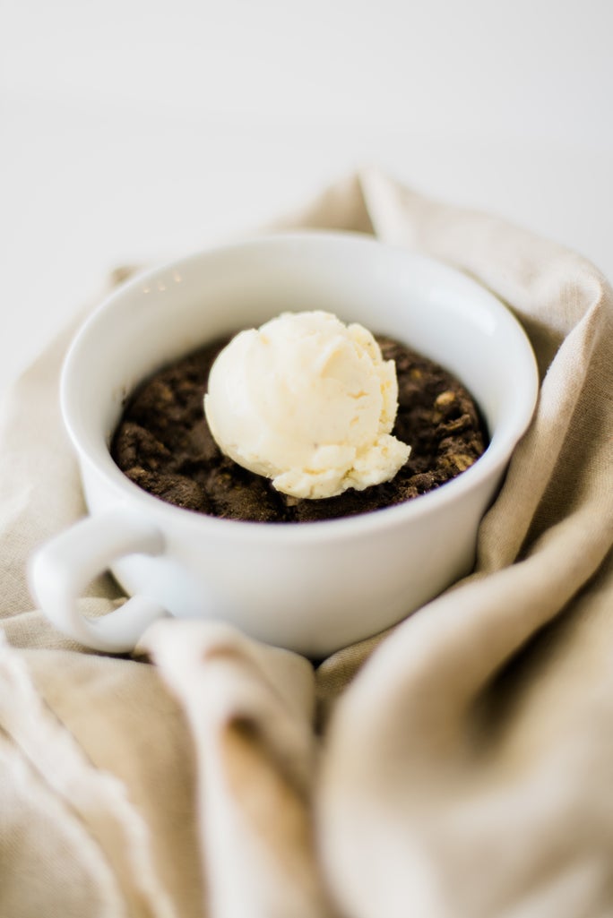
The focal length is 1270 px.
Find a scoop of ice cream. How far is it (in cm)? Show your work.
Position in the image: (307, 405)
Edges: (219, 356), (404, 460)
Span in the image = √((404 − 219)² + (460 − 356)²) = 212 px
Physical span ≈ 5.0 cm
Distance from the camera = focal length × physical span ÷ span in the image = 1270 × 5.0 ÷ 212 = 30.0 cm
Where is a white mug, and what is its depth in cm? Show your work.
Position in the image: (254, 555)
Edges: (45, 611), (497, 302)
Span in the image = √((497 − 45)² + (611 − 302)²) = 548 px
Physical span ≈ 12.3 cm
Distance from the camera = focal length × physical span ÷ span in the image = 1270 × 12.3 ÷ 548 = 28.5 cm
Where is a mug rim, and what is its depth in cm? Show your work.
Position in the image: (310, 527)
Edges: (64, 413), (530, 416)
Span in the image = √((530 − 64)² + (416 − 413)²) = 466 px
Physical span ≈ 10.0 cm
Distance from the camera = focal length × physical span ÷ span in the image = 1270 × 10.0 ÷ 466 = 27.3 cm
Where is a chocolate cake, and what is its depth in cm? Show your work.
Position in the image: (241, 493)
Edges: (111, 451), (483, 435)
Span in the image = √((483 − 111)² + (451 − 435)²) = 372 px
Physical span ≈ 9.2 cm
Distance from the camera = focal length × physical span ÷ span in the image = 1270 × 9.2 ÷ 372 = 31.4 cm
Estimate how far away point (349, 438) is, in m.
0.30
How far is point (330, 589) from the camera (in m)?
0.27
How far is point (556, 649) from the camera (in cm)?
27.6
